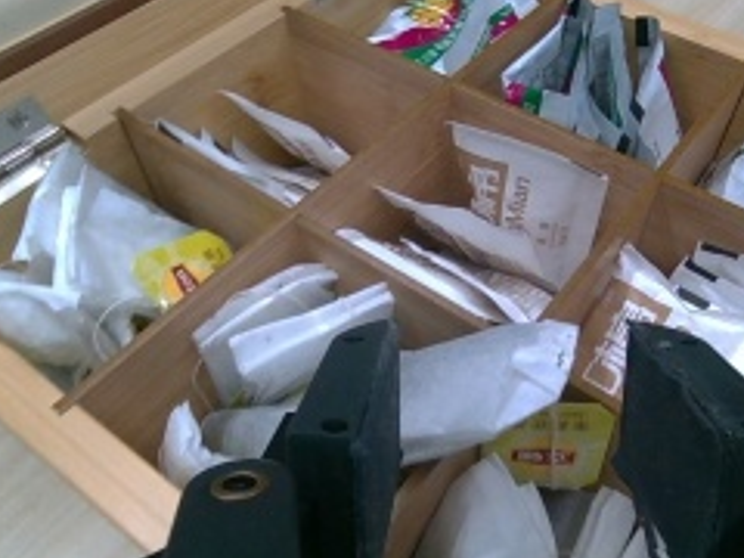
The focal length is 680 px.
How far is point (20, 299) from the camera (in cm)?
15.5
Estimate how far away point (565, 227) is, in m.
0.204
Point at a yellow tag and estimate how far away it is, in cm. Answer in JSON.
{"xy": [172, 268], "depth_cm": 17.7}
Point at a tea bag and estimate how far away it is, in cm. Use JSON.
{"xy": [478, 382], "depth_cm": 12.3}
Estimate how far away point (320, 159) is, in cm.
22.0
